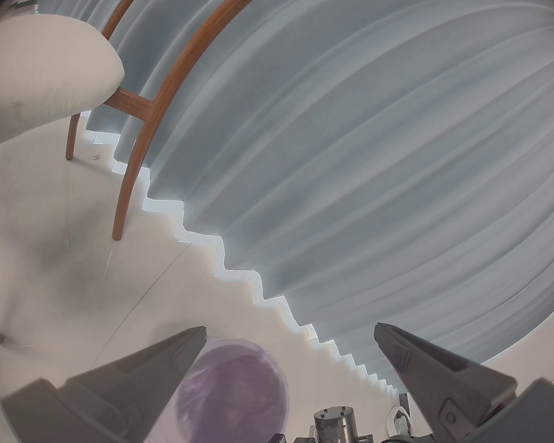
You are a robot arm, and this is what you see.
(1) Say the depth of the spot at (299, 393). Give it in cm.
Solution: 53.7 centimeters
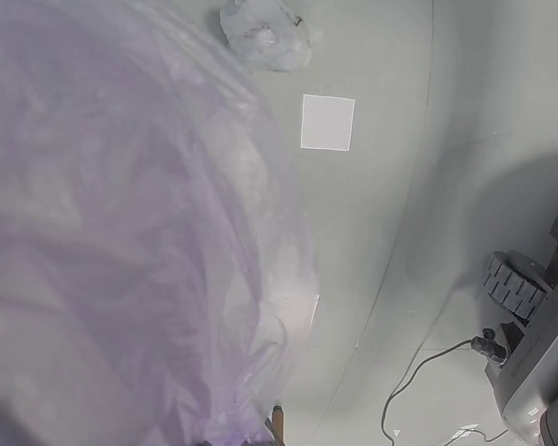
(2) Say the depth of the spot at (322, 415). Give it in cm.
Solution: 65.1 centimeters
